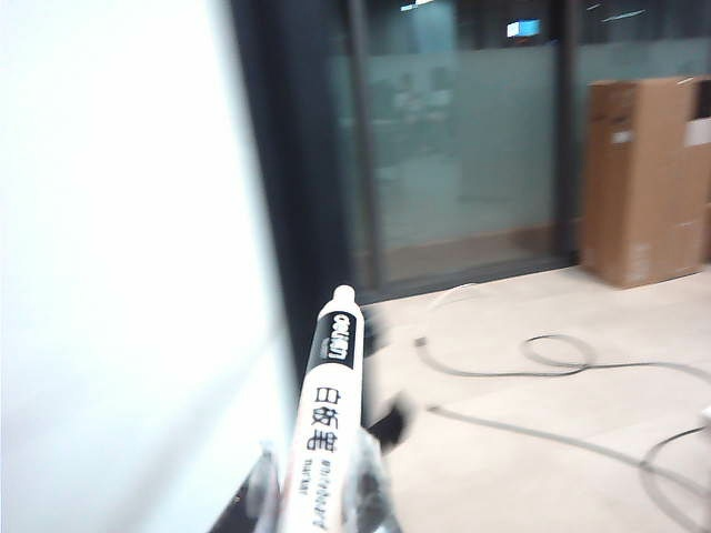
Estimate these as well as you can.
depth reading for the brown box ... 2.3 m
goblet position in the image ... Not in frame
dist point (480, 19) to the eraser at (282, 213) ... No eraser visible
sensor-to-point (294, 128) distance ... 0.2 m
